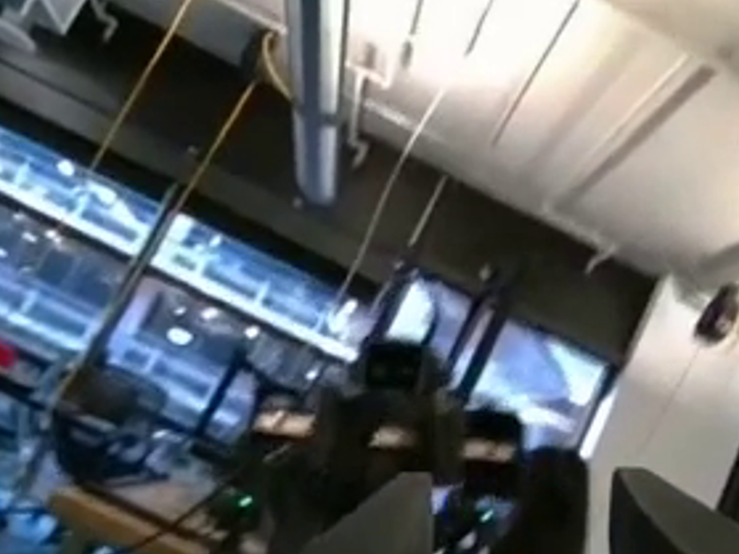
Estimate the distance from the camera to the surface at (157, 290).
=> Roughly 472 centimetres.
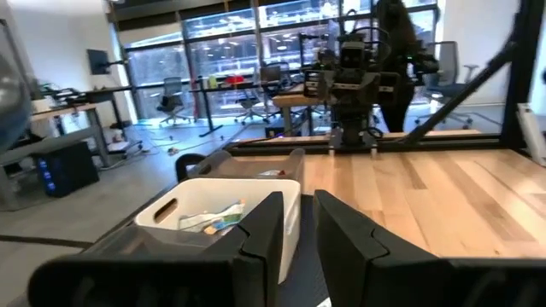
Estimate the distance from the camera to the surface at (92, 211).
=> Roughly 252 centimetres.
